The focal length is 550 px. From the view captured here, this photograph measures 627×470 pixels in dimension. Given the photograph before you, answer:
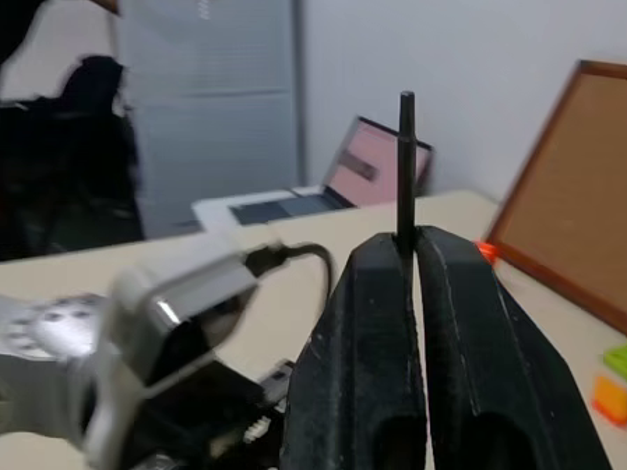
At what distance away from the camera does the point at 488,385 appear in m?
0.062

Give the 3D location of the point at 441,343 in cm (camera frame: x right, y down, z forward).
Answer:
(1.7, 1.4, 7.1)

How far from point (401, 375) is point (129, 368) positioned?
0.162 m

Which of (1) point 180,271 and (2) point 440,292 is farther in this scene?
(1) point 180,271

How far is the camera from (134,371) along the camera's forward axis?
20.3 centimetres

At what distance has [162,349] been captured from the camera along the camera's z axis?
0.191 meters

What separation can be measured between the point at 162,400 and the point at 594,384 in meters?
0.433

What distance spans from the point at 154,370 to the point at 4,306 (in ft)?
0.449

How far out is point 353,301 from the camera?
0.073 meters

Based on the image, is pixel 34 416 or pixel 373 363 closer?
pixel 373 363

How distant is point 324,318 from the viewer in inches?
2.93

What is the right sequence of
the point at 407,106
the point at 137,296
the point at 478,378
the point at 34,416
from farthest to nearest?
the point at 34,416 → the point at 137,296 → the point at 407,106 → the point at 478,378

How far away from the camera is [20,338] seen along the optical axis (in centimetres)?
27.3

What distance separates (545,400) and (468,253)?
0.026m

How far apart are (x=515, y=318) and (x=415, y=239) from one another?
0.031 m

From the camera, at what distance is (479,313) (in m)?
0.070

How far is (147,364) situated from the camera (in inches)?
7.77

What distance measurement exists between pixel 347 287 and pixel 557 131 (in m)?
0.749

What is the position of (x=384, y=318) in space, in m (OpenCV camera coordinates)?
(0.009, 0.010, 0.070)

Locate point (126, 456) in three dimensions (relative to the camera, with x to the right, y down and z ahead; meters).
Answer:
(-0.070, 0.084, 0.219)

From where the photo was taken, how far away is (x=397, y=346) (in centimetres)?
6.6

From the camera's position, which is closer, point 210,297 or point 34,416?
point 210,297

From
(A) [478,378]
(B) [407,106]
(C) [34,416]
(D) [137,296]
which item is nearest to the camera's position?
(A) [478,378]
